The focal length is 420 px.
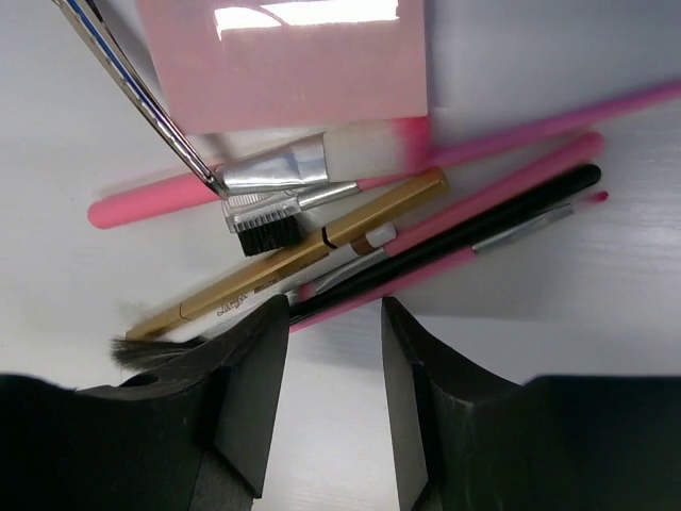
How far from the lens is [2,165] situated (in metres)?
0.155

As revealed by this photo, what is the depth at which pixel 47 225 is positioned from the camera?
0.165 metres

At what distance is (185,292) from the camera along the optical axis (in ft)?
0.550

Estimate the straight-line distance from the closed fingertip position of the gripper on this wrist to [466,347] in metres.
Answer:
0.051

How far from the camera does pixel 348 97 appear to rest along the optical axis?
0.368ft

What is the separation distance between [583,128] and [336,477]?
0.191 metres

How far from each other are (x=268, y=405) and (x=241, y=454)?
0.090ft

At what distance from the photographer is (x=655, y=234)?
117 mm

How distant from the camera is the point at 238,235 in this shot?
14.3 centimetres

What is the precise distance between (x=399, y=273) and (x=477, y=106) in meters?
0.055

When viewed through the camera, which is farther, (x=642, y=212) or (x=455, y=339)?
(x=455, y=339)

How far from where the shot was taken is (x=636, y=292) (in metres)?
0.127

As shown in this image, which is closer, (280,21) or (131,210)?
(280,21)

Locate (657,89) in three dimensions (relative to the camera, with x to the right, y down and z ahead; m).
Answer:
(0.074, -0.039, 0.100)

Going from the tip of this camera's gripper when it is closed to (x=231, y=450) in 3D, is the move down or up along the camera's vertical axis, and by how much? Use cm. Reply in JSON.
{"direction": "down", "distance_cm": 1.9}

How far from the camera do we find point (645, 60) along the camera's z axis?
0.321 ft

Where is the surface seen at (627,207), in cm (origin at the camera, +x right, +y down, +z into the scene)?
(7.7, -1.3, 11.5)

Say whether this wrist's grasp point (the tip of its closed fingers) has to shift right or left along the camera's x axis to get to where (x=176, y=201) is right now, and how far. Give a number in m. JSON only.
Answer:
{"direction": "left", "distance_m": 0.053}

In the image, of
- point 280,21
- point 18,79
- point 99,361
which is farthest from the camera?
point 99,361

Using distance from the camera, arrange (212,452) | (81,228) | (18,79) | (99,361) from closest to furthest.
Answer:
(212,452), (18,79), (81,228), (99,361)

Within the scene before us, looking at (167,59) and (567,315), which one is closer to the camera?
(167,59)

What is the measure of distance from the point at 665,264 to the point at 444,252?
6.4cm

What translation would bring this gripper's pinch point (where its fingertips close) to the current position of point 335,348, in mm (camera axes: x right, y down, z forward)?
(0, 19, 17)

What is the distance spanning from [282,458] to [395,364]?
140 mm

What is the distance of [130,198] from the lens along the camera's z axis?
0.474 ft

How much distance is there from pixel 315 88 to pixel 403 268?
6.1 cm

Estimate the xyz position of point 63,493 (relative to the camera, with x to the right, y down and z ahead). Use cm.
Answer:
(-2.7, 2.3, 4.0)
